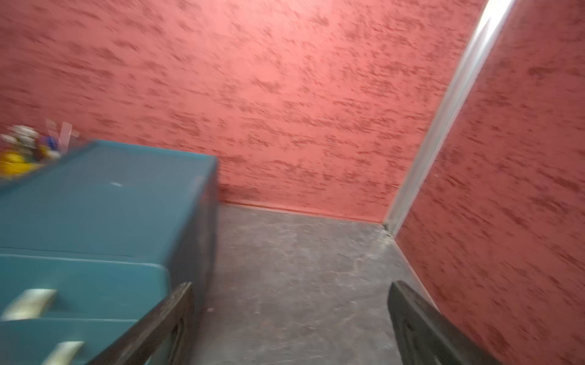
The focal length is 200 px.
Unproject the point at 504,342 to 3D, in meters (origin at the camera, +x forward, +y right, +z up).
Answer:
(0.367, 0.385, -0.272)

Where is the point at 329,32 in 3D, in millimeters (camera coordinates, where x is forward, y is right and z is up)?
(450, 89, 302)

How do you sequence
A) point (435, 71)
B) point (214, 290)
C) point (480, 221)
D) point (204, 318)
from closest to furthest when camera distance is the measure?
point (204, 318)
point (214, 290)
point (480, 221)
point (435, 71)

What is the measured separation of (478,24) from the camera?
18.12 inches

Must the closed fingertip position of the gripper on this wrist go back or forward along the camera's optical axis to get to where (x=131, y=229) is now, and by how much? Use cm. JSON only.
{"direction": "forward", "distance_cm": 9.2}

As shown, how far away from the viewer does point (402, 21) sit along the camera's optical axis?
45.0cm

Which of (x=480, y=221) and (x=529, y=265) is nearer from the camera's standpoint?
(x=529, y=265)

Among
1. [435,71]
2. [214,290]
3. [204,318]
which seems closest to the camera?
[204,318]

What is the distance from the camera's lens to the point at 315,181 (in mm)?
620

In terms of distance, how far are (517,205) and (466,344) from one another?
475mm

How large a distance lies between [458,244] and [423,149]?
0.245 metres

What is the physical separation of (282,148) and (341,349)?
0.426 meters

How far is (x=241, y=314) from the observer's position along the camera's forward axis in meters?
0.357

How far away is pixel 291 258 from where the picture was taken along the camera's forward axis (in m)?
0.479

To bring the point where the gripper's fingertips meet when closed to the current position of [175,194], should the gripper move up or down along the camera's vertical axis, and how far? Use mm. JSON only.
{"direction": "up", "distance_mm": 34}

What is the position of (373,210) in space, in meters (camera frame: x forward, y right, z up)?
(0.682, 0.279, -0.098)

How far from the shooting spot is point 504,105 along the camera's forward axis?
0.411m

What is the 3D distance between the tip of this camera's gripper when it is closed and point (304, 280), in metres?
0.373

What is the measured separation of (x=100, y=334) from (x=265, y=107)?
46.0 centimetres

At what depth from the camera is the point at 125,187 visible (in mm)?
235

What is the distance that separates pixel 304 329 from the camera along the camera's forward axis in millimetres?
354

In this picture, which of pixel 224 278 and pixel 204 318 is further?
pixel 224 278

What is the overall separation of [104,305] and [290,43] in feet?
1.644

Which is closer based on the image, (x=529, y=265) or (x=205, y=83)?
(x=529, y=265)

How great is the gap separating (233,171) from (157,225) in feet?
1.320

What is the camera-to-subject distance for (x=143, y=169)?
0.271 metres

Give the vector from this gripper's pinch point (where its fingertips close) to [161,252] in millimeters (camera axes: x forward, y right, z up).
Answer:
(76, -108, -6)
